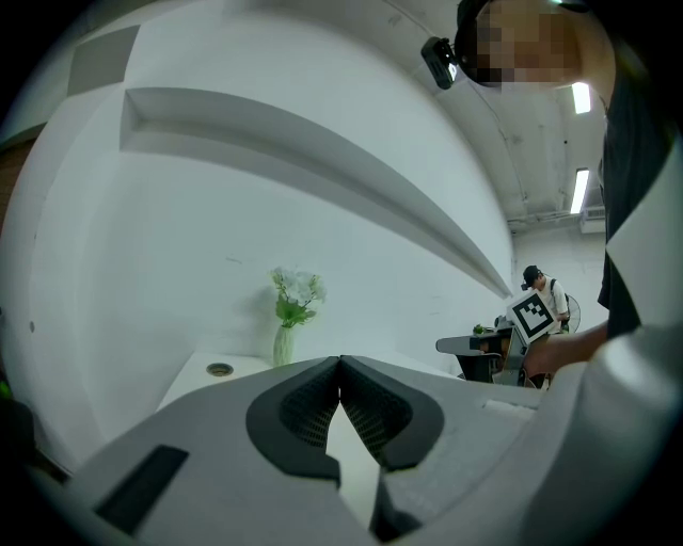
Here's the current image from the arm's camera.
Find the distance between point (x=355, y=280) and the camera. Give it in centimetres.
66 cm
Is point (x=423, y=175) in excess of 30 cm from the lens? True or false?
True
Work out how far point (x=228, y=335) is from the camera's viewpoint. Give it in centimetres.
42 cm
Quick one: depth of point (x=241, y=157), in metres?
0.45 m
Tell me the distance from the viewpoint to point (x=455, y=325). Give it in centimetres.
114 cm
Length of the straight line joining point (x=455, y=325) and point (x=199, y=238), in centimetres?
166 cm
